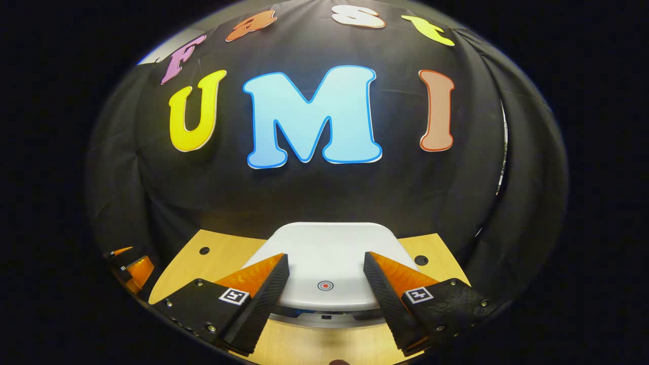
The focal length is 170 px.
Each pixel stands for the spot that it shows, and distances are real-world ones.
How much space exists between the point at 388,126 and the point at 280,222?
0.469m

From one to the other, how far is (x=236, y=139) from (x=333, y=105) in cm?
28.1

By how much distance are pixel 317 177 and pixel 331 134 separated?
0.442ft

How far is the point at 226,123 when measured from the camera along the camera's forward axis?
0.363 meters

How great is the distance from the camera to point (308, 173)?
420 mm

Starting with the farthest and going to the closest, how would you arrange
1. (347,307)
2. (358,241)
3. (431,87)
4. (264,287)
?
1. (431,87)
2. (358,241)
3. (347,307)
4. (264,287)

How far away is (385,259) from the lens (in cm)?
12.7

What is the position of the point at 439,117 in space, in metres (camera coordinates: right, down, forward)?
(0.336, -0.235, 0.340)

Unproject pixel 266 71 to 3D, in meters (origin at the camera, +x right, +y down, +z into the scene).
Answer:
(-0.156, -0.356, 0.302)

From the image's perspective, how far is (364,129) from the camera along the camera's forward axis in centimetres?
35.3

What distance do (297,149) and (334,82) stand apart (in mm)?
214

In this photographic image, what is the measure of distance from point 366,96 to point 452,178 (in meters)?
0.426

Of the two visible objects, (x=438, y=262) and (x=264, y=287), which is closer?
(x=264, y=287)

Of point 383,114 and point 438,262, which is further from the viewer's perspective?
point 438,262

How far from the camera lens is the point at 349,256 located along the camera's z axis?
18.4 centimetres

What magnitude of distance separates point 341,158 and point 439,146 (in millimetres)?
316

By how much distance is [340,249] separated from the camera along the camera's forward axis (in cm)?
20.1

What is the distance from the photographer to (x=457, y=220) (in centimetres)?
52.1

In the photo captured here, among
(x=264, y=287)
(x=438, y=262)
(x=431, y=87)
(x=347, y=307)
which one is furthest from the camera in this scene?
(x=438, y=262)

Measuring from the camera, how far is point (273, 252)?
0.630 ft

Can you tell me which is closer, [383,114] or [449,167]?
[383,114]

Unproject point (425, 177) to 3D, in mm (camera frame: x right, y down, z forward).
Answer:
(321, -39, 440)

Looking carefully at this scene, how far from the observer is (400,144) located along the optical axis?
0.389 m
